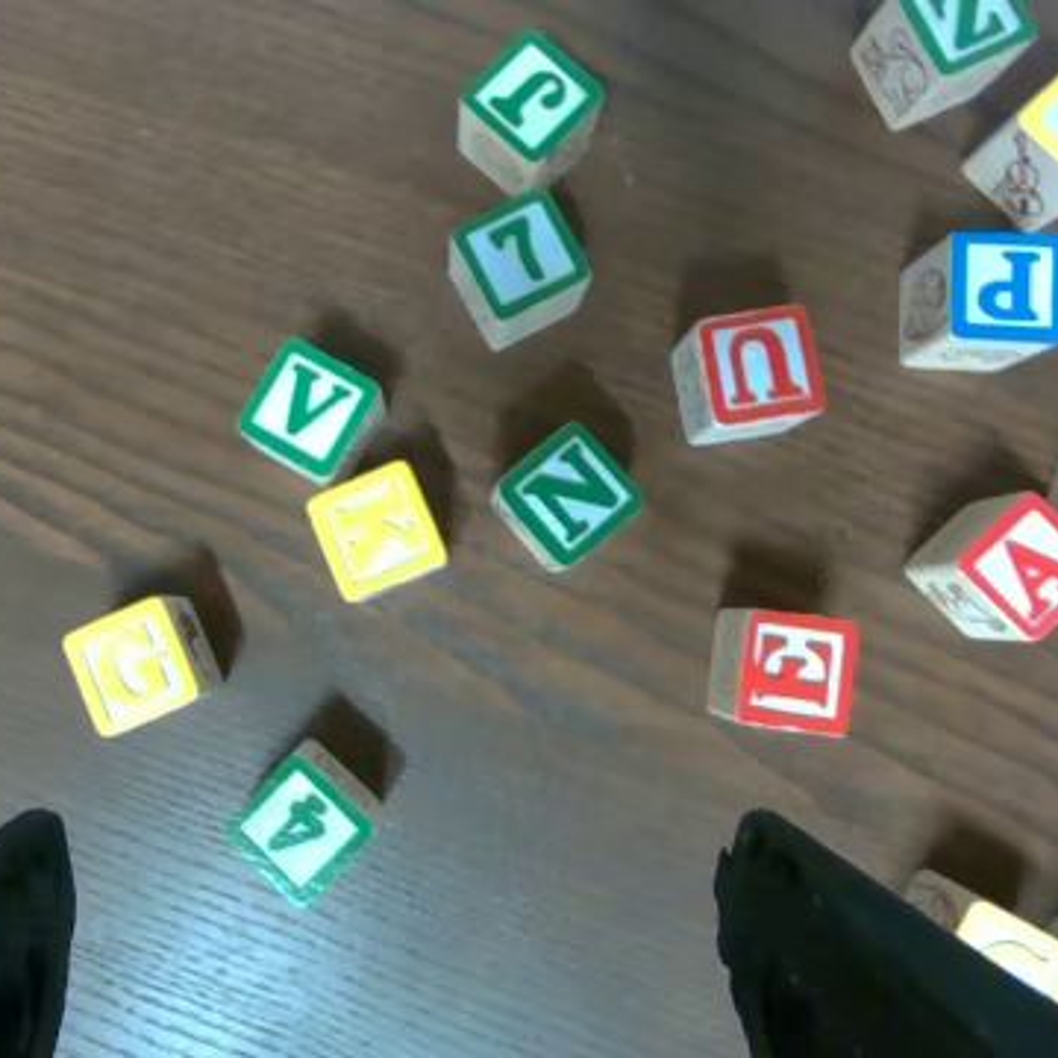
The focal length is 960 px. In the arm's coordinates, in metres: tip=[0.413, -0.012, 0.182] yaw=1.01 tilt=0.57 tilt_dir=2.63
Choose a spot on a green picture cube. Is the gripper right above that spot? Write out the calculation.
Green picture cube: at (568, 498)
Spot straight below the gripper: (404, 716)
Error right in the picture: about 0.044 m
Error up in the picture: about 0.060 m
Picture right, in the arm's axes = (cos(yaw), sin(yaw)) = (cos(1.01), sin(1.01)) = (0.532, 0.847)
Picture up, in the arm's axes = (-sin(yaw), cos(yaw)) = (-0.847, 0.532)
Move = error right * picture right + error up * picture up = 0.044 * (0.532, 0.847) + 0.060 * (-0.847, 0.532) = (-0.027, 0.069) m
Target = tip + move = (0.413, -0.012) + (-0.027, 0.069) = (0.386, 0.057) m
Distance to move = sqrt((-0.027)^2 + 0.069^2) = 0.074 m
Lined up (within 0.02 m)? 0.074 >= 0.02, so no
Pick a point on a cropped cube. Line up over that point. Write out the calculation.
Cropped cube: at (536, 98)
Spot straight below the gripper: (404, 716)
Error right in the picture: about 0.037 m
Error up in the picture: about 0.172 m
Picture right, in the arm's axes = (cos(yaw), sin(yaw)) = (cos(1.01), sin(1.01)) = (0.532, 0.847)
Picture up, in the arm's axes = (-sin(yaw), cos(yaw)) = (-0.847, 0.532)
Move = error right * picture right + error up * picture up = 0.037 * (0.532, 0.847) + 0.172 * (-0.847, 0.532) = (-0.126, 0.123) m
Target = tip + move = (0.413, -0.012) + (-0.126, 0.123) = (0.287, 0.111) m
Distance to move = sqrt((-0.126)^2 + 0.123^2) = 0.176 m
Already lined up (within 0.02 m)? 0.176 >= 0.02, so no
